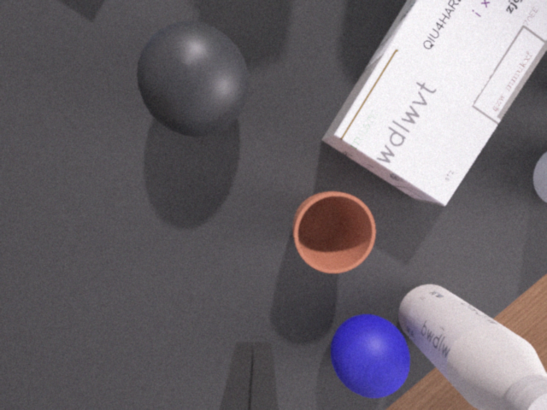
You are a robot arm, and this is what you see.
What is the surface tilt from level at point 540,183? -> About 90 deg
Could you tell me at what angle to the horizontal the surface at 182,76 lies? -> About 9 deg
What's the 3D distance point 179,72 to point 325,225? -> About 148 mm
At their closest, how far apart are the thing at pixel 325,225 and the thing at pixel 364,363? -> About 52 mm
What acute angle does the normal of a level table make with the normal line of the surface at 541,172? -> About 90 deg
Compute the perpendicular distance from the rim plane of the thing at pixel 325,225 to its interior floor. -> About 51 mm
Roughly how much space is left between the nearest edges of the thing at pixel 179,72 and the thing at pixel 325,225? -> About 70 mm
